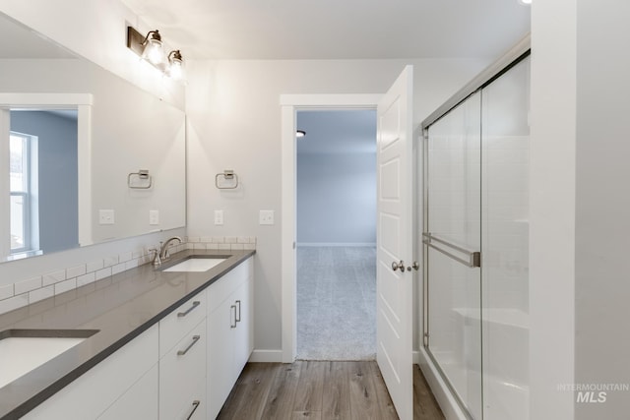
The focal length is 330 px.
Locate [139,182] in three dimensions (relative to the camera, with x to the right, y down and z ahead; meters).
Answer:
(-1.09, -0.17, 2.04)

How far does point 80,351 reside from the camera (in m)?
0.88

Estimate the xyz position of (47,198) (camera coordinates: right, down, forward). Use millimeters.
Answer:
(-1120, -49, 1372)

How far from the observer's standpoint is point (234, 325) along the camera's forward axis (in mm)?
2129

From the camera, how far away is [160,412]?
1222mm

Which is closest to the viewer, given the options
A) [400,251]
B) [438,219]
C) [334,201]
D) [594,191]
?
[594,191]

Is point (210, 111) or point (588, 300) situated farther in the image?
point (210, 111)

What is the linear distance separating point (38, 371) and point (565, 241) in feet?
4.19

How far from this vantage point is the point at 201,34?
7.27 ft

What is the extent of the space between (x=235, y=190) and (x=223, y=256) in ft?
1.78

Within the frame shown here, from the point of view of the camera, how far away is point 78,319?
1.13 m

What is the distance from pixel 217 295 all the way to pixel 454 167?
5.53ft

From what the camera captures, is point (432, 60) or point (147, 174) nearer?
point (147, 174)

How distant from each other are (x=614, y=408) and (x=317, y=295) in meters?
3.85

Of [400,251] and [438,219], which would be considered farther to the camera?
[438,219]

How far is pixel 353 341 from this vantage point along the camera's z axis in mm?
2979

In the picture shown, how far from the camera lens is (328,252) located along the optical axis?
7941mm

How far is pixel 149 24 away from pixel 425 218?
7.70 ft

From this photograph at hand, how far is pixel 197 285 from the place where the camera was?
1.55m

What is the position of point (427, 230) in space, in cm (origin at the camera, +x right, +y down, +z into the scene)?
(88, 16, 254)

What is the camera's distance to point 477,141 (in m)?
1.87

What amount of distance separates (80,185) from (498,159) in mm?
2082

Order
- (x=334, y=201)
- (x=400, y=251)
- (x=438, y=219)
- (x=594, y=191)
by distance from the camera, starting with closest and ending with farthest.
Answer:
(x=594, y=191)
(x=400, y=251)
(x=438, y=219)
(x=334, y=201)
